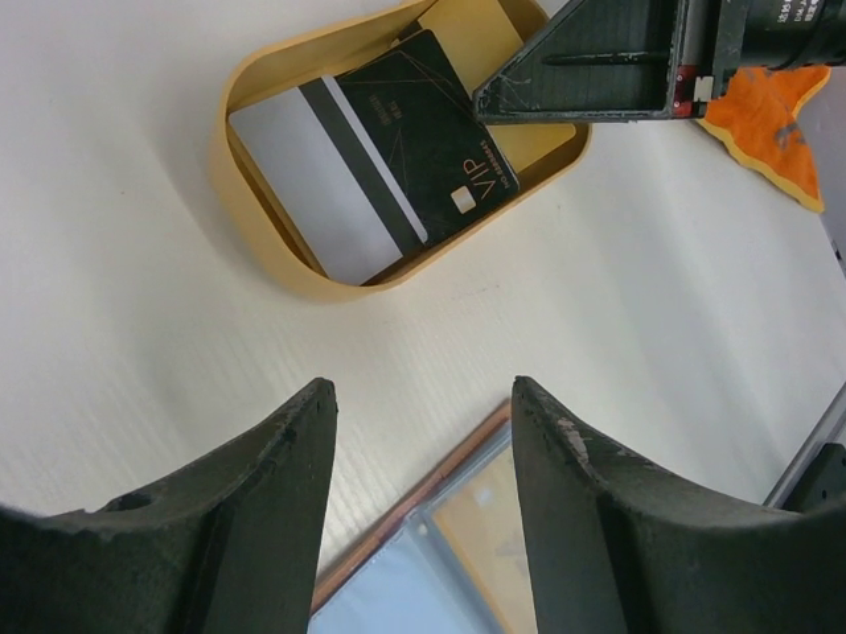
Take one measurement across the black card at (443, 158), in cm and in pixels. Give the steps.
Actual size ≈ 8.8 cm
Endpoints: (383, 54), (477, 218)
Size in pixels = √((477 − 383)² + (218 − 54)²) = 189 px
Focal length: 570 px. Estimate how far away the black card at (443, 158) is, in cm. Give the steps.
Depth = focal length × actual size ÷ size in pixels = 570 × 8.8 ÷ 189 = 26.5 cm
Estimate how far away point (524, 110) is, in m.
0.245
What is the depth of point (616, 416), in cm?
33.4
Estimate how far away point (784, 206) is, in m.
0.459
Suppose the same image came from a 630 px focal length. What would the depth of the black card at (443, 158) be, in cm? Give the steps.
Depth = focal length × actual size ÷ size in pixels = 630 × 8.8 ÷ 189 = 29.3 cm
